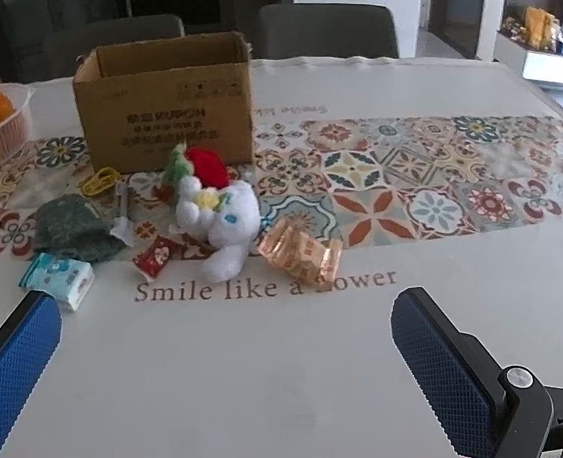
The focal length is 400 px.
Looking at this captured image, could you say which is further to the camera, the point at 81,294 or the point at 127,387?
the point at 81,294

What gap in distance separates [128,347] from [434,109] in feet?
2.123

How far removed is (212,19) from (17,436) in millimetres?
3559

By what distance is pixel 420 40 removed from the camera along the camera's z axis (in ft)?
10.625

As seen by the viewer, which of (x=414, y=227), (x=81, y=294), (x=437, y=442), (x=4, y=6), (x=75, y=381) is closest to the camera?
(x=437, y=442)

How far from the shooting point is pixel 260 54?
0.887m

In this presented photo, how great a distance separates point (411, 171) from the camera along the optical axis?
0.557 meters

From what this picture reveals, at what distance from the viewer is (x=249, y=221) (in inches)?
16.27

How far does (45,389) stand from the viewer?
1.001 feet

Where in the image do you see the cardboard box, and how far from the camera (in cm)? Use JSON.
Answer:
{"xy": [162, 111], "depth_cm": 47.6}

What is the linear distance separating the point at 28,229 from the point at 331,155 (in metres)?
0.436

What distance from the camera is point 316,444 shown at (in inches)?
11.54

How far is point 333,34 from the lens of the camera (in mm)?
891

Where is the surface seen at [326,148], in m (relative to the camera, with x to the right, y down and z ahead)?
(0.069, -0.118, 0.593)

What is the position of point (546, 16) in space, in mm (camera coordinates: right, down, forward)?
(1841, -1297, 1980)

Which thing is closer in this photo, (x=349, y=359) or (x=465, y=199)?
(x=349, y=359)

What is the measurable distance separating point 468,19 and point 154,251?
12.664 ft

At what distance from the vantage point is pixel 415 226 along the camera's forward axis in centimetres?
47.6
